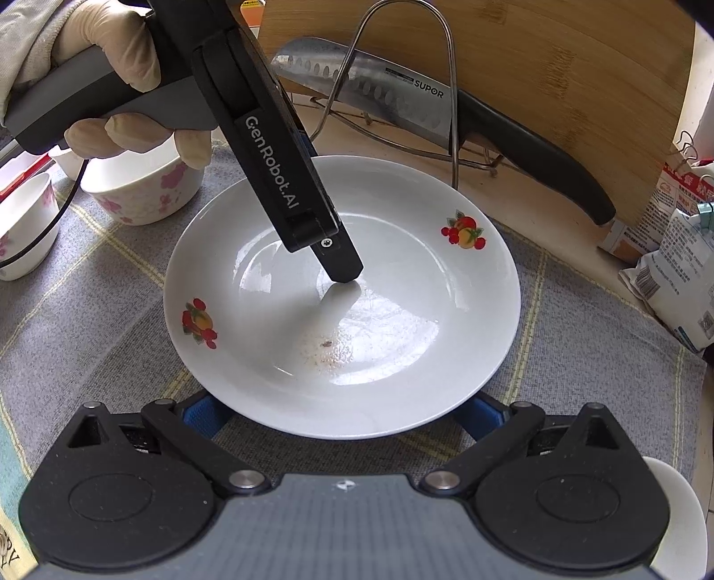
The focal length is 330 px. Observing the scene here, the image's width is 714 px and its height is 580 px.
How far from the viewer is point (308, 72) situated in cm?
22.6

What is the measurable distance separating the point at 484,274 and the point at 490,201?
0.393ft

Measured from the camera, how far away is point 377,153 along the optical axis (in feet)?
0.903

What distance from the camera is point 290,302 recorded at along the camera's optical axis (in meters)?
0.161

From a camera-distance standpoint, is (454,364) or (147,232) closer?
(454,364)

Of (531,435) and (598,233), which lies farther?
(598,233)

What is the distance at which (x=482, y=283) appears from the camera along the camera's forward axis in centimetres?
15.6

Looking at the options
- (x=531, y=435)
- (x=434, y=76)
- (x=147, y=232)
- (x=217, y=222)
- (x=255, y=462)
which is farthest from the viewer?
(x=147, y=232)

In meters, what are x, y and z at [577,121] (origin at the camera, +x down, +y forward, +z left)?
(-0.124, 0.155, -0.155)

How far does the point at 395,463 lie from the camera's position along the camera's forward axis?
134 millimetres

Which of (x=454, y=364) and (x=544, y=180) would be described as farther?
(x=544, y=180)

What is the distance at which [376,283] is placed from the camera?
17.0 cm

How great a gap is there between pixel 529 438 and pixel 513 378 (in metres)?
0.094

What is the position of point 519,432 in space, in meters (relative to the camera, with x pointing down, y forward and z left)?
(0.031, 0.071, -0.044)

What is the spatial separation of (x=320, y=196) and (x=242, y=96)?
0.144 feet

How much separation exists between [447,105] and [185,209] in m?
0.206

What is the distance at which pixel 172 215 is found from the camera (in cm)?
22.5

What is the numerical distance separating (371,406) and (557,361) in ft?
0.390

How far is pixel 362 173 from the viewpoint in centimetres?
19.8

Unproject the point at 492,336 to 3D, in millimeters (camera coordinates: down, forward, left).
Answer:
(12, 132, -62)

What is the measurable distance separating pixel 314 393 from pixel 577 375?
0.492 feet

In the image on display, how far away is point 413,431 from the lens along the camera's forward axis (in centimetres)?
14.2

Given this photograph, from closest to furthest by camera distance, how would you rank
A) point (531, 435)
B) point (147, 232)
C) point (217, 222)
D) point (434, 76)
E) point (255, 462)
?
point (531, 435) < point (255, 462) < point (217, 222) < point (434, 76) < point (147, 232)
